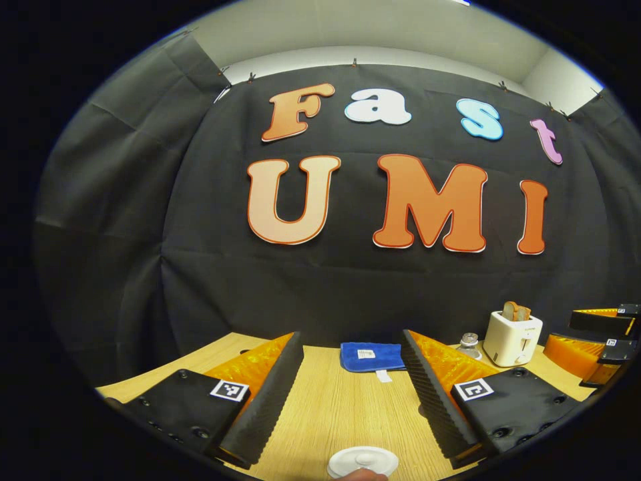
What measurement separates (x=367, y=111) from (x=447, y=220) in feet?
1.694

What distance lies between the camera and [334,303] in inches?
24.88

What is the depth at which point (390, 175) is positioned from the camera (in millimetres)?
583

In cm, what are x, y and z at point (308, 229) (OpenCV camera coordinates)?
(-3.6, -3.8, 64.1)

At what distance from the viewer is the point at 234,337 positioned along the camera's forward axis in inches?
25.97

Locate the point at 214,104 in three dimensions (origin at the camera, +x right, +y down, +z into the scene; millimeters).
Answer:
(-532, -717, 718)

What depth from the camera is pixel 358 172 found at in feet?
2.010

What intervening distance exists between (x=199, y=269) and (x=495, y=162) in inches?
43.53

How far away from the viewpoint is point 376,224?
0.598m

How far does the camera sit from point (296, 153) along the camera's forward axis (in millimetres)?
657

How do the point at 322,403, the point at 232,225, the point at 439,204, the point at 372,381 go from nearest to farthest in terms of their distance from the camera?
the point at 322,403, the point at 372,381, the point at 439,204, the point at 232,225

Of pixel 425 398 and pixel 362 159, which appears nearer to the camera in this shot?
pixel 425 398

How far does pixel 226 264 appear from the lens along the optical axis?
0.680 meters

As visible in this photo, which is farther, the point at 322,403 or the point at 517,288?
the point at 517,288

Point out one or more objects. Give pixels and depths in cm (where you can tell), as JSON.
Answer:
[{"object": "white teacup lid", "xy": [362, 461]}, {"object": "toaster", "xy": [513, 329], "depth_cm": 32.5}]

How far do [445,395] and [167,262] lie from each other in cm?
83.7

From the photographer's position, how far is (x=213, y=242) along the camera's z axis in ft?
2.227

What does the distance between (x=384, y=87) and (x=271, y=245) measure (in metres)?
0.821
